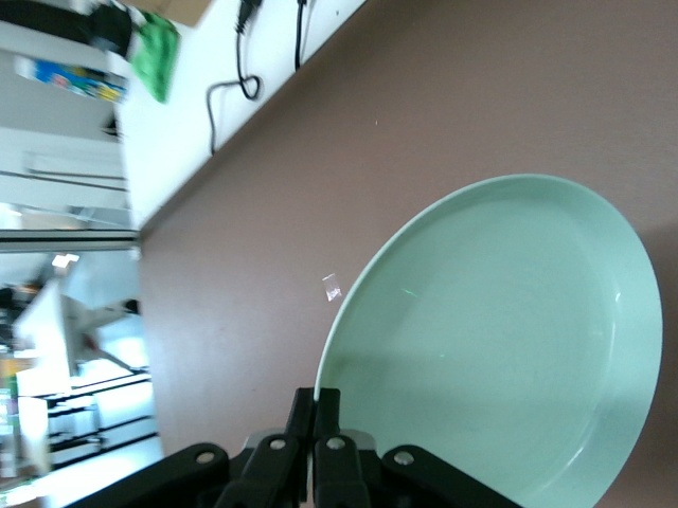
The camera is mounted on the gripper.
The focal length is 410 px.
How far does the camera sit from point (442, 478)? Reply in plain English. Answer: It's 100 mm away.
quick q: point (557, 306) under 400 mm from the cam? Return a boolean. Answer: true
Is point (581, 439) farther from the camera than point (488, 107), or is it the other way around? Reply in plain English. Answer: My answer is point (488, 107).
